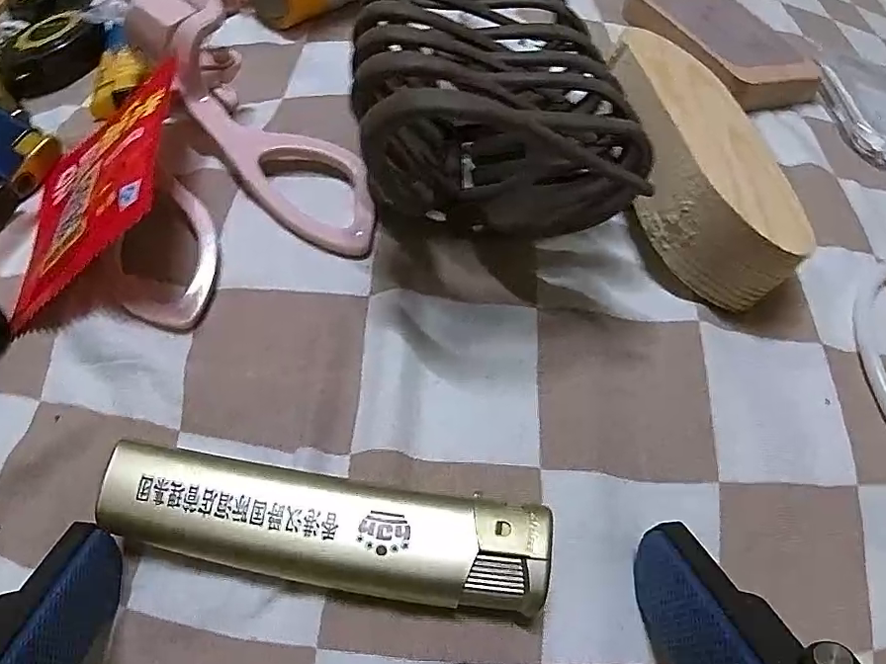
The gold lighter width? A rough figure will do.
2cm.
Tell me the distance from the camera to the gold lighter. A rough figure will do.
10cm.
